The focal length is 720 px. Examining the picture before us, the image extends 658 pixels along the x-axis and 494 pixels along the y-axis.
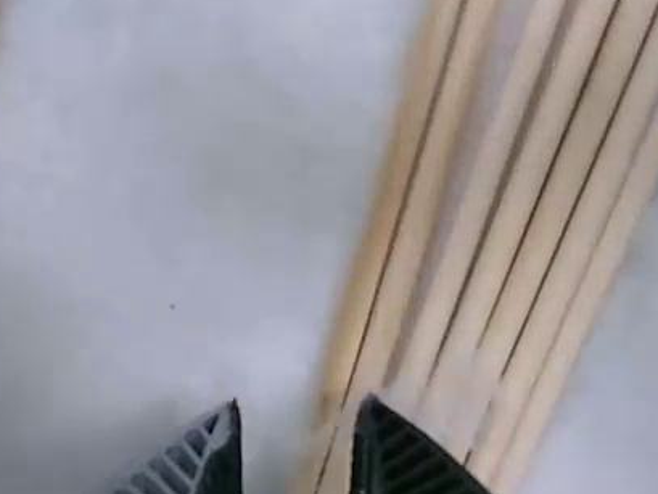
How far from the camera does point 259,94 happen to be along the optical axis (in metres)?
0.140

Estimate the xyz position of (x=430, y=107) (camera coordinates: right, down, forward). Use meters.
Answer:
(0.018, -0.025, 0.136)

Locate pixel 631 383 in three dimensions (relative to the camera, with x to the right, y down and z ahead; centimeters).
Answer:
(5.6, 2.6, 13.8)

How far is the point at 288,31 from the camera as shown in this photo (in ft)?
0.456

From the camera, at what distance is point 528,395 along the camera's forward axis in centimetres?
14.0

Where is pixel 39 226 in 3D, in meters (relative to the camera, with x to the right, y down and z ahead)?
(-0.060, -0.004, 0.147)

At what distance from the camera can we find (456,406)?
0.464ft

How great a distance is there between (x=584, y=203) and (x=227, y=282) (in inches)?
2.70

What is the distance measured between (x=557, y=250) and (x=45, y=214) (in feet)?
0.330

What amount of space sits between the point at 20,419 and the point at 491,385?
0.099 metres

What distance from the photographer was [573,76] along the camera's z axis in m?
0.134

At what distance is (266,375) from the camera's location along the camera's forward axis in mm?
145

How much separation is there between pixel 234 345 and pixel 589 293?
69mm

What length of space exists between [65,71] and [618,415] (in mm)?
126

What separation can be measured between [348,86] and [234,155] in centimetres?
2.5

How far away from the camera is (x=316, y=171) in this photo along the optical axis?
0.140 metres

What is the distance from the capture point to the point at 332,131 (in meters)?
0.140

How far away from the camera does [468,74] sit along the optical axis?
0.441 feet
